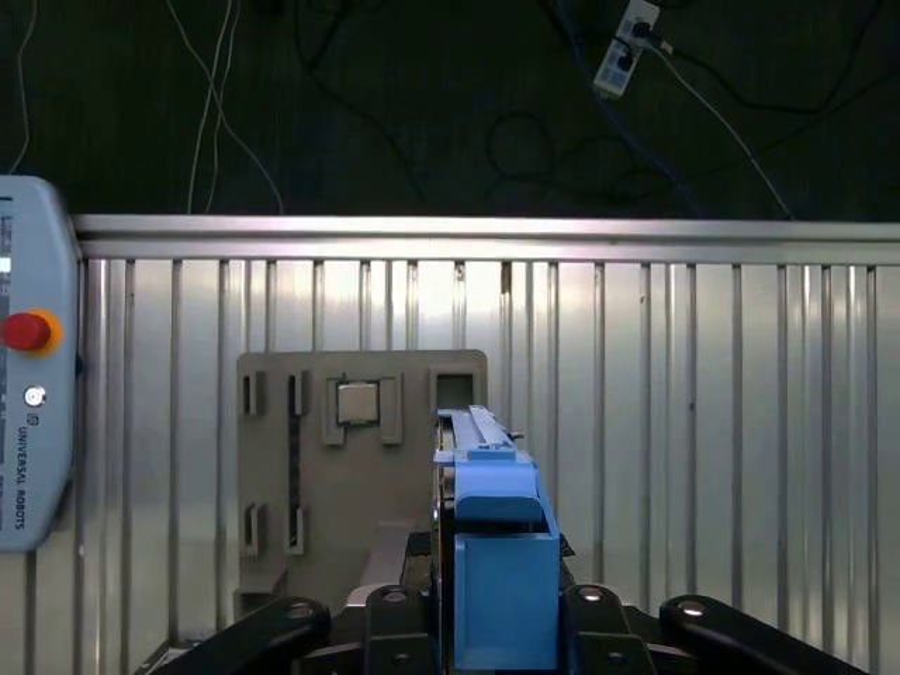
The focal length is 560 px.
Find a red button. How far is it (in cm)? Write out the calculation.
Location: (26, 331)
Endpoints: (26, 314), (26, 350)
Span in pixels = 350 - 314 = 36 px
Real span ~ 2.8 cm
Distance = focal length * real span / span in pixels = 560 * 2.8 / 36 = 43.6 cm
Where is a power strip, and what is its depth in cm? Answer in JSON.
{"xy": [620, 62], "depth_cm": 132.0}
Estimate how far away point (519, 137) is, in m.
1.32
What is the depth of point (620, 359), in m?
0.48
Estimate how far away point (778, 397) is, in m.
0.48
